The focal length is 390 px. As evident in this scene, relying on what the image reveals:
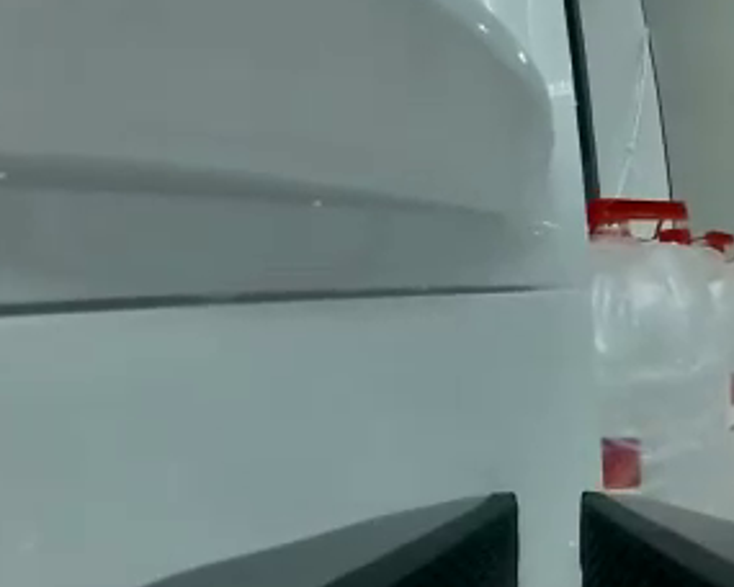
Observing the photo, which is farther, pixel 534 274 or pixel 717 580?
pixel 534 274

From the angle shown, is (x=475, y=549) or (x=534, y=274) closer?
(x=475, y=549)

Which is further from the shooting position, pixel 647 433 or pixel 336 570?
pixel 647 433

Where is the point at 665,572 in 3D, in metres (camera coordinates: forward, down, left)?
(0.050, 0.057, -0.051)

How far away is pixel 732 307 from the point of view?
0.489m

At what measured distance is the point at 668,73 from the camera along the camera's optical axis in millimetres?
861

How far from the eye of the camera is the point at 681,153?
2.770 ft

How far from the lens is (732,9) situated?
0.647 meters

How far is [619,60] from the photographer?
1000 mm

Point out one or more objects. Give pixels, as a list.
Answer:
- door (101, 513)

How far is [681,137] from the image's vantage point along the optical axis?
0.842m

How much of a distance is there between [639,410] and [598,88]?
1248mm

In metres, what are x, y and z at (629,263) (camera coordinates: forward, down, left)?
(0.336, -0.033, -0.264)

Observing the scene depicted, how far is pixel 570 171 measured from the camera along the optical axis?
0.447 ft

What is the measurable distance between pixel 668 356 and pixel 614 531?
12.91 inches

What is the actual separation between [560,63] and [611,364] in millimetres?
291

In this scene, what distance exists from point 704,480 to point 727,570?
413mm

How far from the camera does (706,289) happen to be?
0.326m
